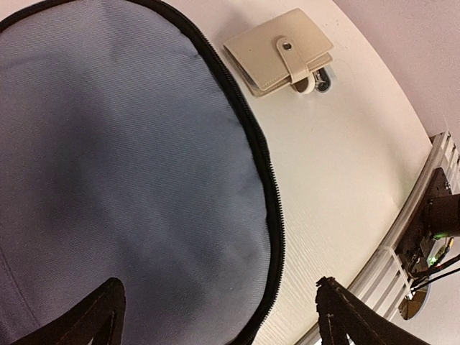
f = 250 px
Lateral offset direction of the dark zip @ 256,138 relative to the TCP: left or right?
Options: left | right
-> right
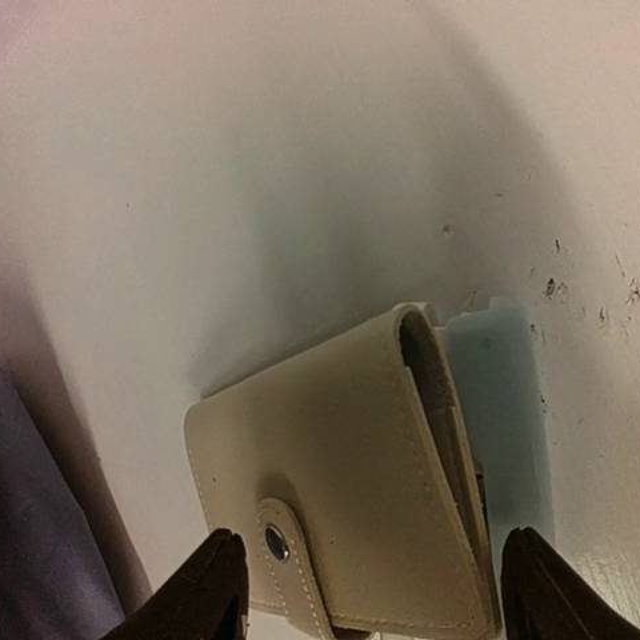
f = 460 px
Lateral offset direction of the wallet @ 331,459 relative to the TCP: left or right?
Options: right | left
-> left
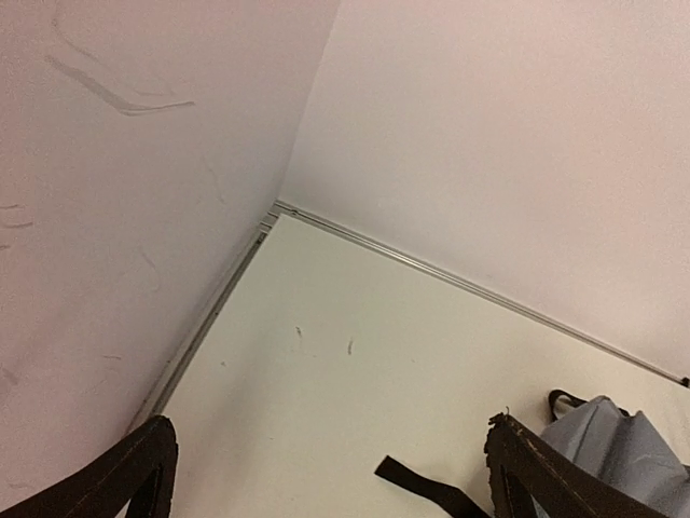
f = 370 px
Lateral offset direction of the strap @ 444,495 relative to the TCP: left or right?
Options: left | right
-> right
